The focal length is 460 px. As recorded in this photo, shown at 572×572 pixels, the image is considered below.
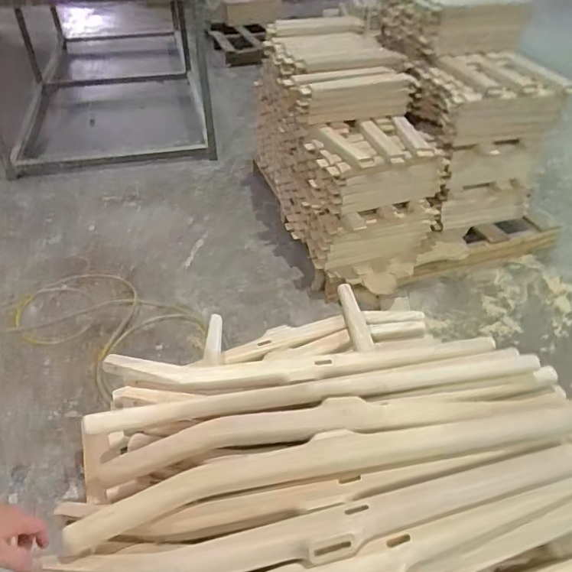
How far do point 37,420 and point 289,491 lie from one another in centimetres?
91.6

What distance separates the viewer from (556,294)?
5.295ft

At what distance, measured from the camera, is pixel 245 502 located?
650mm

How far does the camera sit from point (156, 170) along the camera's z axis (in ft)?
7.816

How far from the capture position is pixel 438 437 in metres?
0.698

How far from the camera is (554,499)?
2.175 ft

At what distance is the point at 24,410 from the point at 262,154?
140.1cm

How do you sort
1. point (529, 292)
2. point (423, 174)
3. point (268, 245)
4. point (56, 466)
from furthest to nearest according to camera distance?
point (268, 245) → point (529, 292) → point (423, 174) → point (56, 466)

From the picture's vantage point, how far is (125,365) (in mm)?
894

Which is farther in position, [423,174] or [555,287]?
[555,287]

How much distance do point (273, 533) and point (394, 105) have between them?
4.535 feet

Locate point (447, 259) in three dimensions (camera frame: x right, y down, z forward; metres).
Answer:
(0.571, -0.093, 1.628)

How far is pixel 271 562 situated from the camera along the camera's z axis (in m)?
0.582

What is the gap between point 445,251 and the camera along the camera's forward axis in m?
1.624

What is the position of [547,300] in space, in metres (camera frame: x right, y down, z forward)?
(0.902, 0.049, 1.594)

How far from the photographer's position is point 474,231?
69.02 inches

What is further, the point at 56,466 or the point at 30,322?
the point at 30,322

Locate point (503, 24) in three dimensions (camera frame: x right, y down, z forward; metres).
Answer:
(0.691, -0.830, 1.466)

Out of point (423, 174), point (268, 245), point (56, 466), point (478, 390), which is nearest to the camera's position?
point (478, 390)

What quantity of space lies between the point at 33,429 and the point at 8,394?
6.20 inches

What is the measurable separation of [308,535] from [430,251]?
122.6cm

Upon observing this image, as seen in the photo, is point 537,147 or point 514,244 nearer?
point 537,147

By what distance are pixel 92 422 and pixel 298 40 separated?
1563 mm
